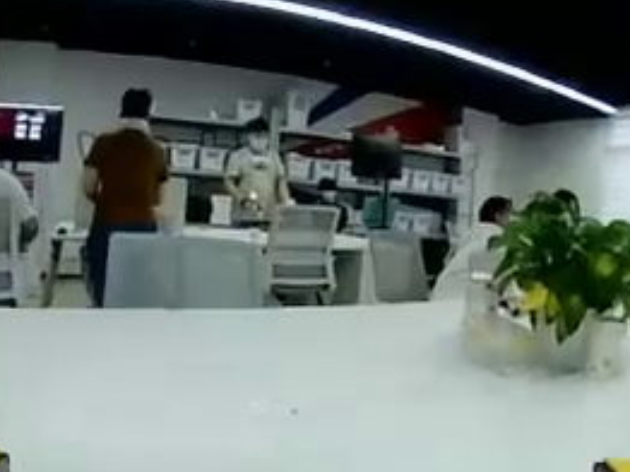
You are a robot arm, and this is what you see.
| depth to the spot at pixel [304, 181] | 5.77 metres |
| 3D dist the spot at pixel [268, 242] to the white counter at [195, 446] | 2.72 metres |
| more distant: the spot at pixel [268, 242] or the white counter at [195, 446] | the spot at pixel [268, 242] |
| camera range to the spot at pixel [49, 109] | 2.97 metres |
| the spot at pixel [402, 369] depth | 0.87 metres |
